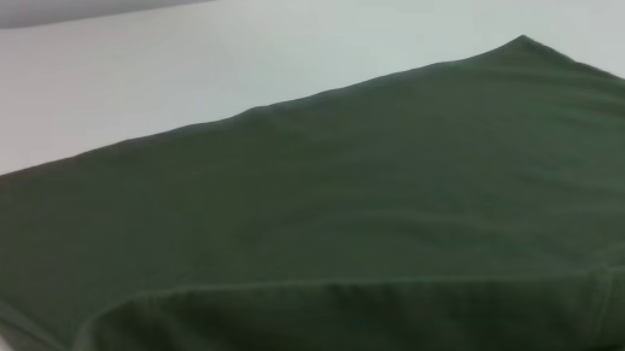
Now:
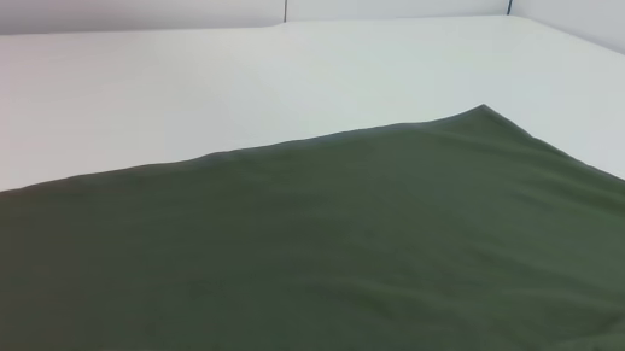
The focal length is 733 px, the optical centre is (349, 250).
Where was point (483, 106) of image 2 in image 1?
[522, 37]
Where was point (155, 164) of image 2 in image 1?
[195, 125]
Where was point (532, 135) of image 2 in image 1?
[575, 60]
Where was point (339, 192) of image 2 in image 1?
[378, 133]
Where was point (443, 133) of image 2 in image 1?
[480, 68]
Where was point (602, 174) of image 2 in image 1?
out of view
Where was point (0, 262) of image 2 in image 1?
[56, 224]
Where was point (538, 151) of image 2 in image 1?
[581, 74]
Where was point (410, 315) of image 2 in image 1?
[457, 238]
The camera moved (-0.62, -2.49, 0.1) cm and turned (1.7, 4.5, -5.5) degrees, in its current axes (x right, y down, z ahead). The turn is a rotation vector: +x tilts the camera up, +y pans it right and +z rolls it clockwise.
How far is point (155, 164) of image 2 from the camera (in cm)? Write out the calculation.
Same point in image 1: (195, 125)
Lens distortion: small
Corrected for the turn = (195, 125) rotated by (-1.7, -4.5, 5.5) degrees = (147, 128)
Disparity in y = 128 - 164 = -36 px
Pixels from centre = 128 - 250 = -122 px
Depth = (focal length × move down - pixels from centre × move ahead) / disparity = (733 × (-2.49) - (-122) × 0.1) / (-36) = (-1825.17 - (-12.2)) / (-36) = -1812.97 / (-36) = 50.4 cm
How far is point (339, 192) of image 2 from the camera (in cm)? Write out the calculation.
Same point in image 1: (378, 133)
Lens distortion: small
Corrected for the turn = (378, 133) rotated by (-1.7, -4.5, 5.5) degrees = (330, 156)
Disparity in y = 156 - 192 = -36 px
Pixels from centre = 156 - 250 = -94 px
Depth = (focal length × move down - pixels from centre × move ahead) / disparity = (733 × (-2.49) - (-94) × 0.1) / (-36) = (-1825.17 - (-9.4)) / (-36) = -1815.77 / (-36) = 50.4 cm
